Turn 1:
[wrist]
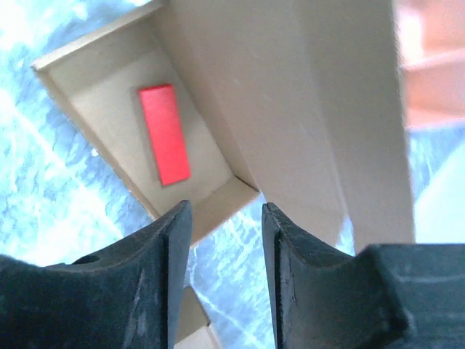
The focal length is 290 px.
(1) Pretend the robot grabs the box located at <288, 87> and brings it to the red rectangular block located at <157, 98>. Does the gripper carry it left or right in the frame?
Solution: left
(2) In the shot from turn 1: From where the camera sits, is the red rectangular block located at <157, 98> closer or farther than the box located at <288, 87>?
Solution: farther
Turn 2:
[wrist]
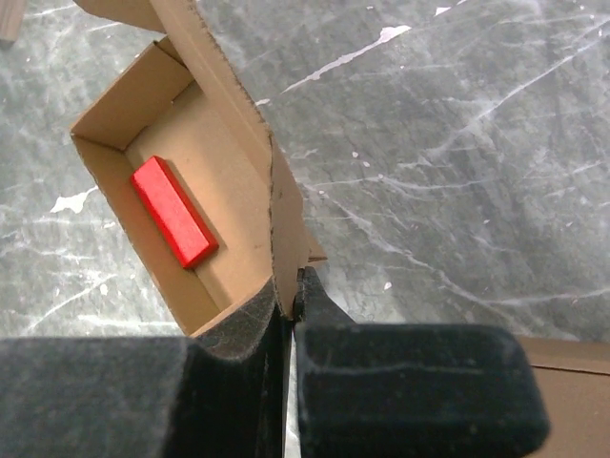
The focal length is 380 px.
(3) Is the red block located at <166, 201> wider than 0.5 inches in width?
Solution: Yes.
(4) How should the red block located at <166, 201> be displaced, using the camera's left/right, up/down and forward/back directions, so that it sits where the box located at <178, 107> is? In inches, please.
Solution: right by 0.1; up by 3.0; forward by 0.8
